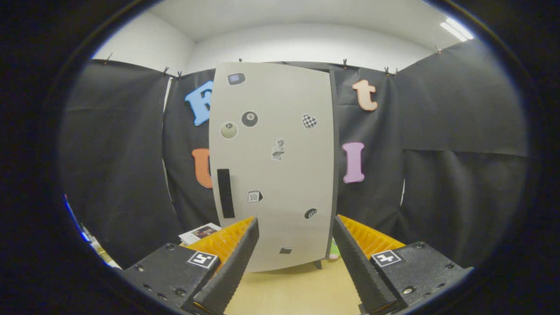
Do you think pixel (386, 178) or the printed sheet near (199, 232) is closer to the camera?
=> the printed sheet near (199, 232)
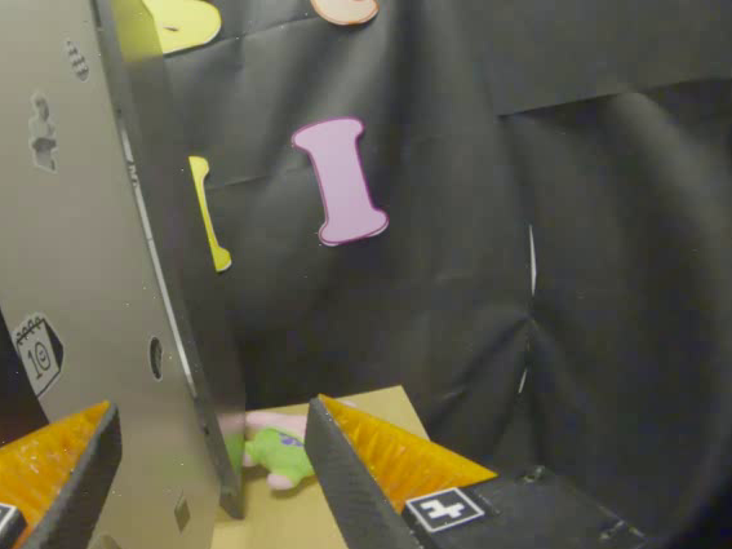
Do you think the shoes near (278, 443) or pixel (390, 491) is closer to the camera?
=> pixel (390, 491)
